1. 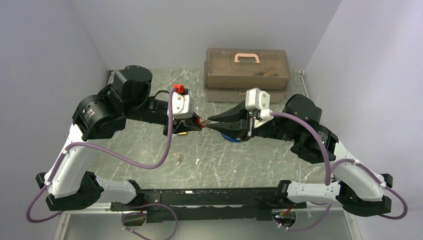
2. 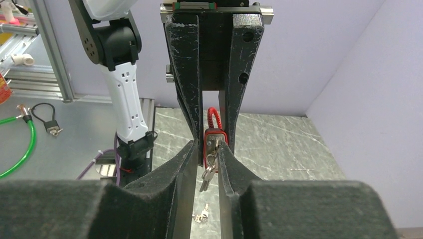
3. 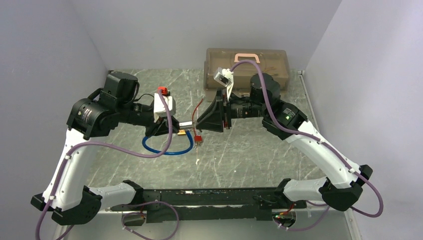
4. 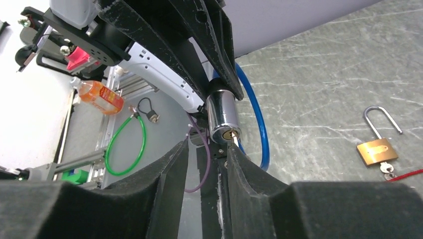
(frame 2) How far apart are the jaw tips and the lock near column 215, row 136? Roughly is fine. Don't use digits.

one inch

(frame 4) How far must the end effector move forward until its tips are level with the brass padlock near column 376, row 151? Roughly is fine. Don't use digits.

six inches

